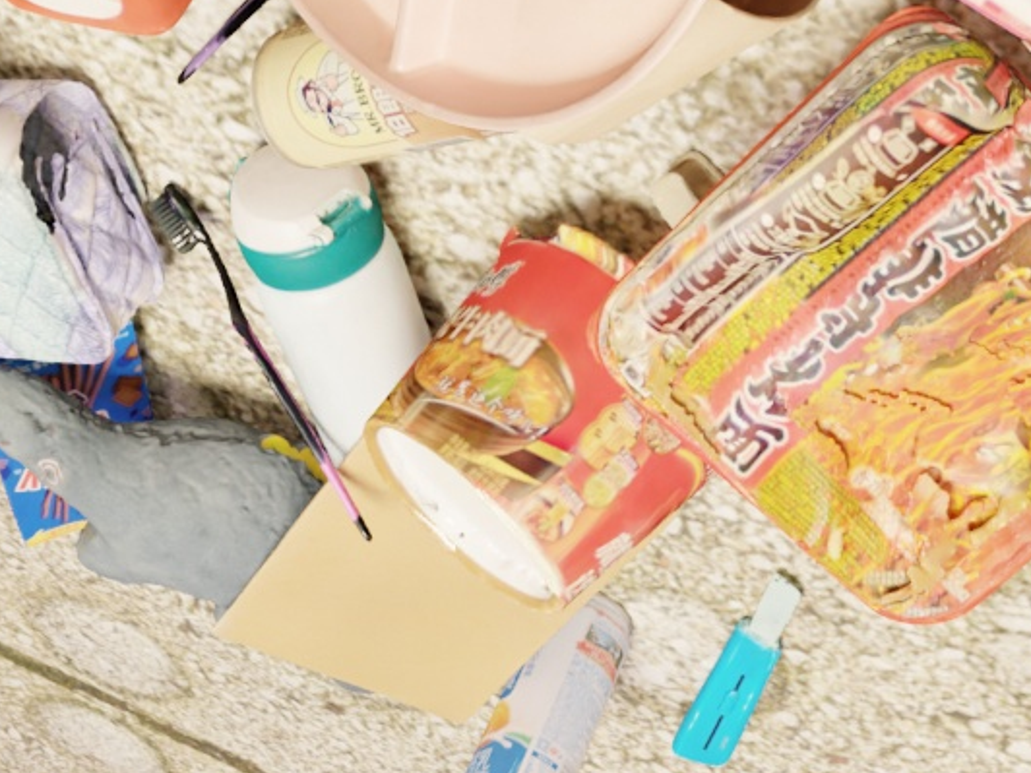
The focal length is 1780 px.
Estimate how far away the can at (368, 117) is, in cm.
66.3
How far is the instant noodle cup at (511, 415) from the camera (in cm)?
72.2
